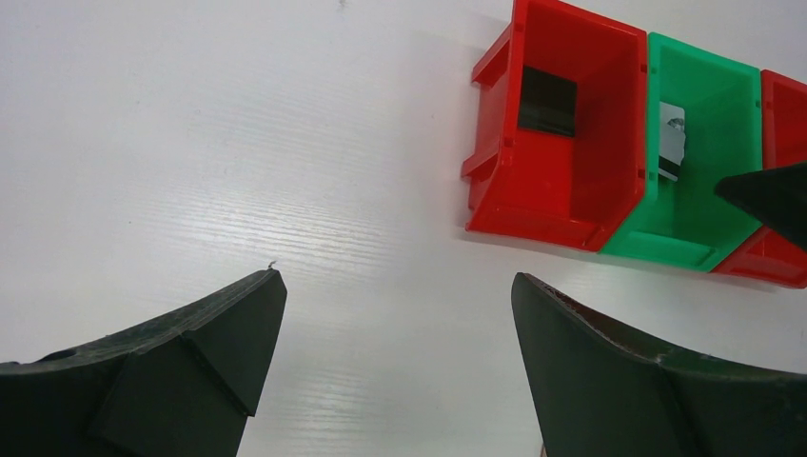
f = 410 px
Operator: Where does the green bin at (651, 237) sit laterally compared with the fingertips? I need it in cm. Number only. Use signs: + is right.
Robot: +20.7
